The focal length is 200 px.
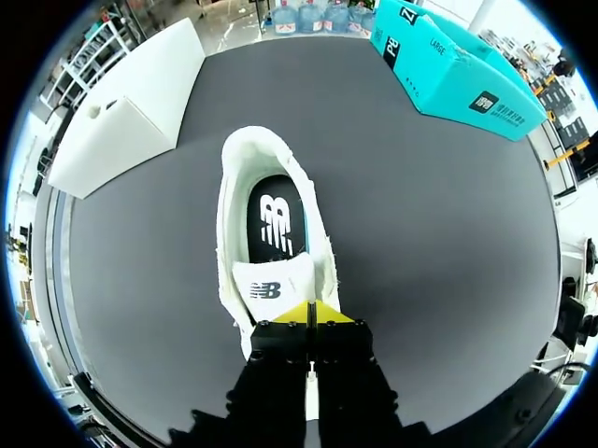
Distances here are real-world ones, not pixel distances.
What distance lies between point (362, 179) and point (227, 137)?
7.77 inches

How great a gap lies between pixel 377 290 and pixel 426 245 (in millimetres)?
89

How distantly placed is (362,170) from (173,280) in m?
0.289

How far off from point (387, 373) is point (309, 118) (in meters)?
0.369

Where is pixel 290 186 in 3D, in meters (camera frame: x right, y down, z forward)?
(-0.022, -0.041, 0.182)

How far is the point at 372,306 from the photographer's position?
21.0 cm

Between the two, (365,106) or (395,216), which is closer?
(395,216)

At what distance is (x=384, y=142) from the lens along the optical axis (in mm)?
246

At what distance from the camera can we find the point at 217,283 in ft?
0.689

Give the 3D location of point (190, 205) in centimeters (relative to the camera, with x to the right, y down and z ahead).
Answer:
(-16.4, -3.2, 22.4)

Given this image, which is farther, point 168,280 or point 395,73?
point 395,73

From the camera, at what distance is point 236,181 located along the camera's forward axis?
15.0 centimetres

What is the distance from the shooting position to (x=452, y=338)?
202 mm

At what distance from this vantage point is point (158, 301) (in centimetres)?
20.1

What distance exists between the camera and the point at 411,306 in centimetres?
21.0

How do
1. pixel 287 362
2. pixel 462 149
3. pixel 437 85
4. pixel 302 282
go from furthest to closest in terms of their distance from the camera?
1. pixel 462 149
2. pixel 437 85
3. pixel 302 282
4. pixel 287 362

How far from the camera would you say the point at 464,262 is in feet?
0.723

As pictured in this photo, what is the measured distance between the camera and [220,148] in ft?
0.783

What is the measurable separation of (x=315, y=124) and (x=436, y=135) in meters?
0.204

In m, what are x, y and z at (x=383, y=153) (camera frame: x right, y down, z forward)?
(0.097, -0.104, 0.243)

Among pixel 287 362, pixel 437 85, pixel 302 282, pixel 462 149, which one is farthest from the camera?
pixel 462 149

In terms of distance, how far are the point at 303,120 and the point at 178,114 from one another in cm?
21.7
